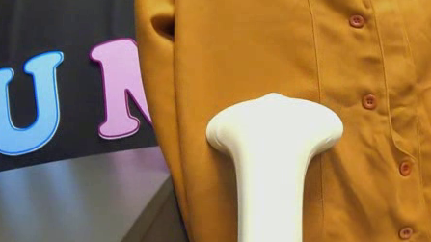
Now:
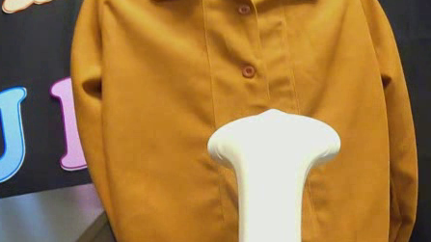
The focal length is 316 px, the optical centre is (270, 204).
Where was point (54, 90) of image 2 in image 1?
[94, 53]
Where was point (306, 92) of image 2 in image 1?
[419, 51]
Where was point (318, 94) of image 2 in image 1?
[430, 56]
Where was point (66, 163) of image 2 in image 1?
[104, 131]
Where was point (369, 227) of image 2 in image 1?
out of view
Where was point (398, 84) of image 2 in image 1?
out of view
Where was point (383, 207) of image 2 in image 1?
out of view
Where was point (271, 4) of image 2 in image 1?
out of view
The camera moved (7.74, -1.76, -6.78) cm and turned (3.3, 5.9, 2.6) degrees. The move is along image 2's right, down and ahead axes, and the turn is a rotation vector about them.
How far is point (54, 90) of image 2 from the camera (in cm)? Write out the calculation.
In image 1: (94, 53)
Lens distortion: too large to triangulate
Depth ≈ 71.9 cm
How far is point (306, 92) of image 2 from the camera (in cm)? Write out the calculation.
In image 1: (419, 51)
Lens distortion: too large to triangulate
Depth ≈ 37.6 cm
